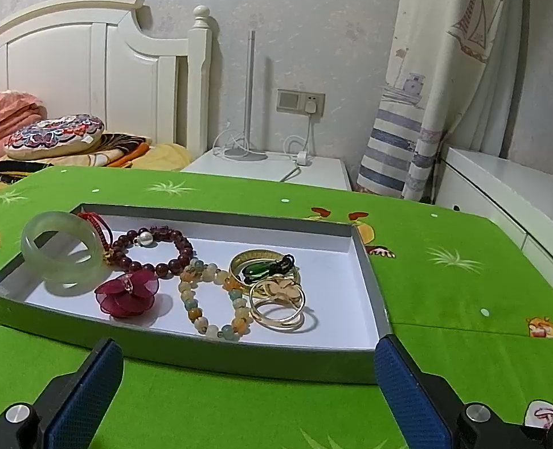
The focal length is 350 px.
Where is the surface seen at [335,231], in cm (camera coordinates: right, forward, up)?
(5.9, 34.6, -0.7)

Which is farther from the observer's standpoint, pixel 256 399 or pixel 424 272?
pixel 424 272

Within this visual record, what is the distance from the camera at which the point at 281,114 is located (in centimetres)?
129.6

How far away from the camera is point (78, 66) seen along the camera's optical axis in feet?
4.04

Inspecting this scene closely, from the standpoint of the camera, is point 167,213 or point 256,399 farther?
point 167,213

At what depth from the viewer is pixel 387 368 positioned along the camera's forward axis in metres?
0.10

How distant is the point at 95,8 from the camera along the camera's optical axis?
1.11 metres

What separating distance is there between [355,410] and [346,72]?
1.24 meters

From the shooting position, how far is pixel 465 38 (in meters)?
0.61

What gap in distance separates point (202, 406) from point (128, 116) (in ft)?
4.56

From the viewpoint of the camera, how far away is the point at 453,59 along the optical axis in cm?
63.1

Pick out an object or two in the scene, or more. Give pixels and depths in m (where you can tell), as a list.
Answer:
- pale green jade bangle [58,246]
- shallow grey tray [185,354]: 0.195 m
- dark red bead bracelet [156,248]
- pastel bead bracelet [213,305]

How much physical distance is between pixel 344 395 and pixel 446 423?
5.50 inches

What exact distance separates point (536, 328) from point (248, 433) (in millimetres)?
282

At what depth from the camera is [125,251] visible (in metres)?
0.32

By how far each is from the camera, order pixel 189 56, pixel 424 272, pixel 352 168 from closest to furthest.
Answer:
pixel 424 272
pixel 189 56
pixel 352 168

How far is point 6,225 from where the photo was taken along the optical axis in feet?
1.14

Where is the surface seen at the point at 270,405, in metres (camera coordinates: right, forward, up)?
(-0.002, 0.184, -0.104)
